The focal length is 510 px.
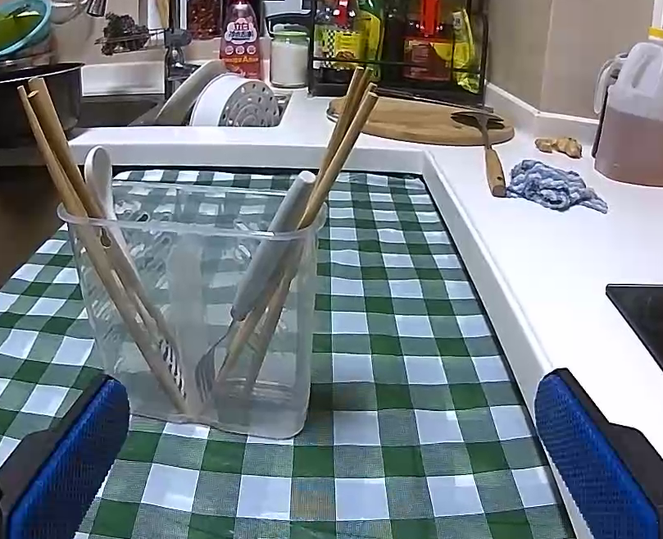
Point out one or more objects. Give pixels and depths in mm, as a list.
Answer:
- grey-handled fork (270,245): 255 mm
- white counter (560,262): 438 mm
- white spoon (99,180): 279 mm
- oil jug (642,114): 624 mm
- blue cloth (556,188): 560 mm

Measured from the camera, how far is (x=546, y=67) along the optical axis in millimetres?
765

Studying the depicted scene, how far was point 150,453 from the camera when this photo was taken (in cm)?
29.8

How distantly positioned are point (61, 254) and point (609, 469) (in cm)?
56.7

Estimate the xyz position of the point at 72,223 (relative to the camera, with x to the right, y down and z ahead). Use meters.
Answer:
(-0.143, -0.024, 0.252)

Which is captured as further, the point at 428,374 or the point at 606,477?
the point at 428,374

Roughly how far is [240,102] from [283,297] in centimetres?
69.4

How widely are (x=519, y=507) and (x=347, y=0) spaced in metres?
1.021

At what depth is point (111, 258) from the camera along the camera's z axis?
0.264 metres

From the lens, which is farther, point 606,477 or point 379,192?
point 379,192

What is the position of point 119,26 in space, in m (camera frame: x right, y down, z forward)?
(-0.490, -0.550, 0.984)

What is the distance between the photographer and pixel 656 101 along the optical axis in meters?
0.612

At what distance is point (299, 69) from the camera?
3.756 feet

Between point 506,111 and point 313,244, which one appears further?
point 506,111

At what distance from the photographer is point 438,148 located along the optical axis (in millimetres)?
745

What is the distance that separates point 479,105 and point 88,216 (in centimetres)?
94.8

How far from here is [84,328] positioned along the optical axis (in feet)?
1.327

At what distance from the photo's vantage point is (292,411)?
316 millimetres
